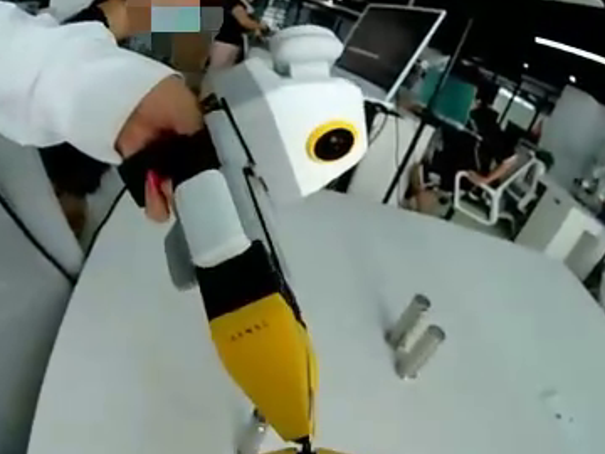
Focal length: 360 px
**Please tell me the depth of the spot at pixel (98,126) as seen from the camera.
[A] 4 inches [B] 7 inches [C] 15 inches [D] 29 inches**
B

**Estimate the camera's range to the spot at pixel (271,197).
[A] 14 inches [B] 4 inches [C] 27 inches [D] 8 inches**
D

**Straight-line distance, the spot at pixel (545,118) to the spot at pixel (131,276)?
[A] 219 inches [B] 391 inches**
A

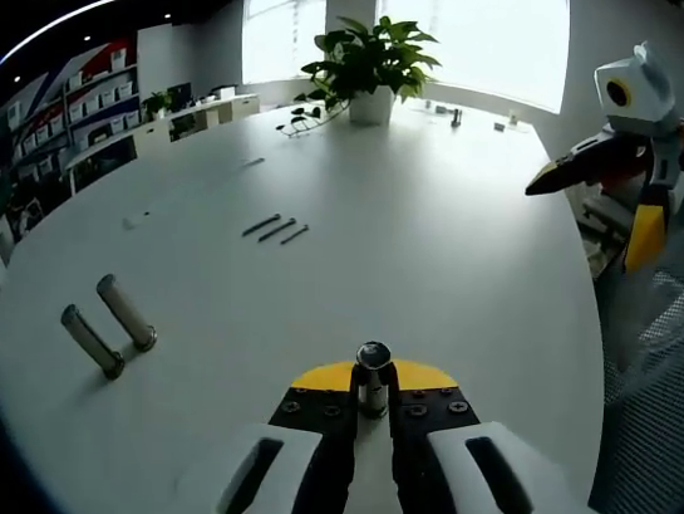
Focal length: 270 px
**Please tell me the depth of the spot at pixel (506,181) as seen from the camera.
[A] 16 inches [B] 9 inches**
A

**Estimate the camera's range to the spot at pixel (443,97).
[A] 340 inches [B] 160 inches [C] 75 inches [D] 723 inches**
C

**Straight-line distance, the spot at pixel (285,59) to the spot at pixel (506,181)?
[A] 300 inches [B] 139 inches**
B

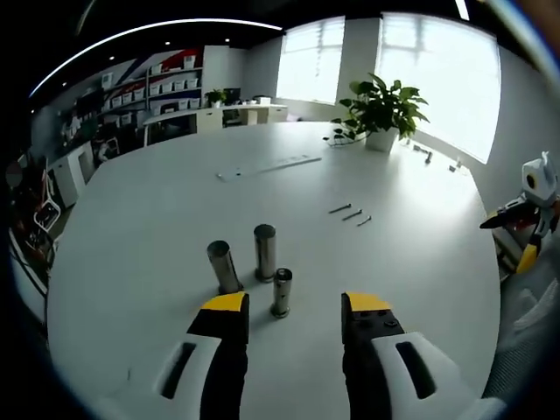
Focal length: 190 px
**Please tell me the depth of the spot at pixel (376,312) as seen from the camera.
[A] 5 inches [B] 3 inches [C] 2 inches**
B

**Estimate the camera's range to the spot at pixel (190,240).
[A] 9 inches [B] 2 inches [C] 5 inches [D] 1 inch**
A

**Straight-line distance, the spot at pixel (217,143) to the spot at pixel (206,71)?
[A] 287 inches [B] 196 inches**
B

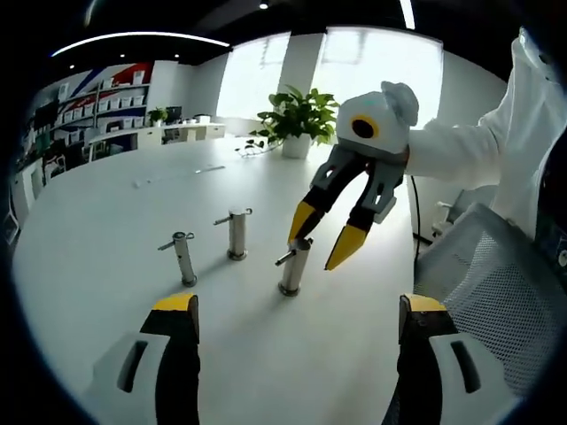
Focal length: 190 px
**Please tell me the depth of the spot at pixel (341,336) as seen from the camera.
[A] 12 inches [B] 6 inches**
B

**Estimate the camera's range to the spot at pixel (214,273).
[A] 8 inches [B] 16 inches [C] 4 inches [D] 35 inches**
A

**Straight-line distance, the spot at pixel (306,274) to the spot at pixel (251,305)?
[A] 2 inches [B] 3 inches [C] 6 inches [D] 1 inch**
B

